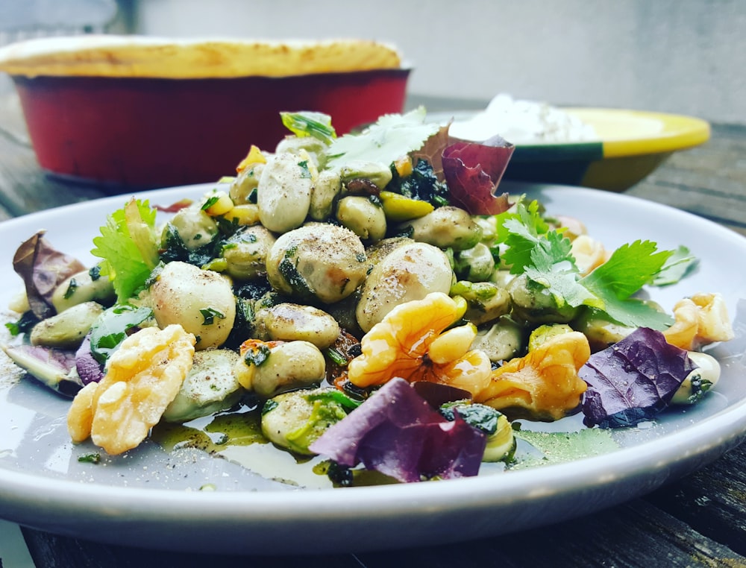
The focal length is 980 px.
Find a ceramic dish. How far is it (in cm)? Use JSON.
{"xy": [609, 153], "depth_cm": 46.1}
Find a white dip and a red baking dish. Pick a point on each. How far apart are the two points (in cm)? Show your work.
White dip: pixel (522, 124), depth ≈ 51.4 cm
Red baking dish: pixel (186, 120), depth ≈ 50.8 cm
Offset in the image plane ≈ 17.6 cm
Depth offset = 51.4 - 50.8 = 0.6 cm
Distance = √(offset in the image plane² + depth offset²) = √(17.6² + 0.6²) = 17.6 cm
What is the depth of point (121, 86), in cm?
50.0
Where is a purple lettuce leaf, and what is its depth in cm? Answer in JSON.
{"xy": [403, 438], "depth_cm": 28.4}
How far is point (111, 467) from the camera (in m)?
0.288
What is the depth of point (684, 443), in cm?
27.0
